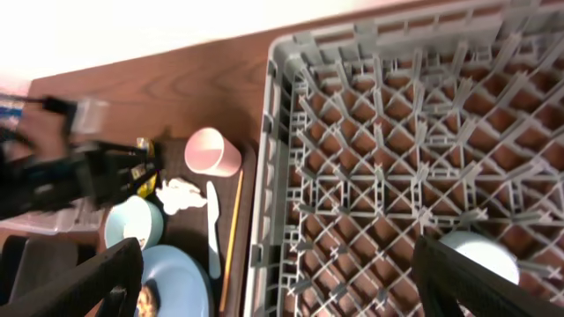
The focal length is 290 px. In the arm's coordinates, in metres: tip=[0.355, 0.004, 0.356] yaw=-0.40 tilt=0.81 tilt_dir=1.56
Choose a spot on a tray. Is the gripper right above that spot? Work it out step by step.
Tray: pixel (411, 148)
Going straight down, the gripper lands at: (373, 250)
Offset right in the picture ≈ 0.069 m
Offset up in the picture ≈ 0.143 m
Picture right, in the arm's axes = (cos(yaw), sin(yaw)) = (cos(-0.40), sin(-0.40)) = (0.921, -0.389)
Picture up, in the arm's axes = (-sin(yaw), cos(yaw)) = (0.389, 0.921)
Move = offset right · picture right + offset up · picture up = 0.069 · (0.921, -0.389) + 0.143 · (0.389, 0.921) = (0.119, 0.105) m
Target = tip + move = (0.355, 0.004) + (0.119, 0.105) = (0.474, 0.109) m
Distance to move = √(0.119² + 0.105²) = 0.159 m
Lined up (within 0.02 m)? 0.159 ≥ 0.02, so no
